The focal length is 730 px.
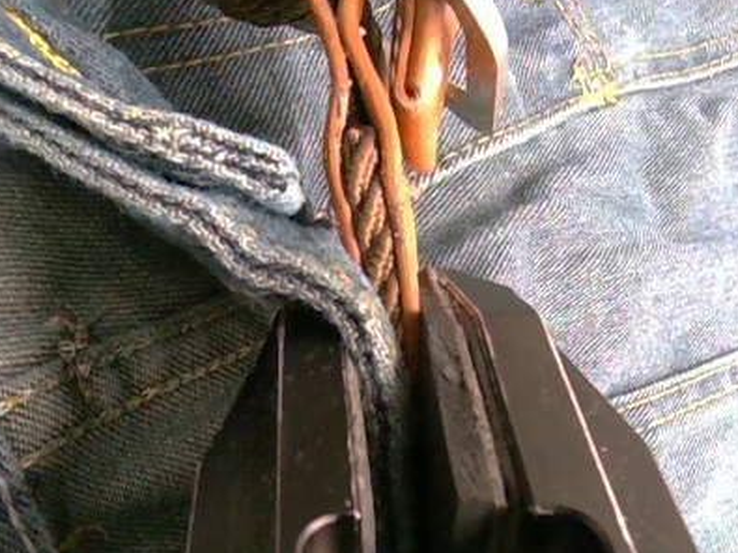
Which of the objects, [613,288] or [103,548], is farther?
[613,288]

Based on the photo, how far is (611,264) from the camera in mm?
156

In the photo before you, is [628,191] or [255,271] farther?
[628,191]

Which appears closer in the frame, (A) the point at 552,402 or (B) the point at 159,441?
(A) the point at 552,402

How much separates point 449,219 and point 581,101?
0.052 meters

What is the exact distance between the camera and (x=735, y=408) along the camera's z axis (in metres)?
0.171

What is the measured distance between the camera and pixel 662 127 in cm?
18.3

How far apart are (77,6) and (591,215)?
0.104 meters

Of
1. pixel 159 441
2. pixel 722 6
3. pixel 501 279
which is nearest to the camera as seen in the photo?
pixel 159 441

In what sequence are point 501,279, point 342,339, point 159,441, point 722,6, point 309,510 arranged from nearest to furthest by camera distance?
1. point 309,510
2. point 342,339
3. point 159,441
4. point 501,279
5. point 722,6

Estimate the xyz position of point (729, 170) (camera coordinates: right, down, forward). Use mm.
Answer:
(89, -26, 190)

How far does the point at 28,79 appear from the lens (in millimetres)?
81

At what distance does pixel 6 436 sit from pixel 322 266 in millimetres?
50

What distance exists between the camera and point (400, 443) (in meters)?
0.075

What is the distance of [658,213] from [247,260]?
118 millimetres

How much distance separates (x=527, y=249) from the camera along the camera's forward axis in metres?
0.144

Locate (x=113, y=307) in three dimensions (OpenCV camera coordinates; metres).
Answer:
(-0.038, 0.005, 0.106)

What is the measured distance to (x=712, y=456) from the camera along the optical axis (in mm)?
163

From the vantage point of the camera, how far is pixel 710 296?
0.174 metres

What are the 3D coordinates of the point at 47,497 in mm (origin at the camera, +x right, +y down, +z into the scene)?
(-43, 29, 94)

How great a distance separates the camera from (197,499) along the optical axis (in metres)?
0.063

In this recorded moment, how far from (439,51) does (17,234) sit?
0.063 meters

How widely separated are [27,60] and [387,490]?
60 millimetres
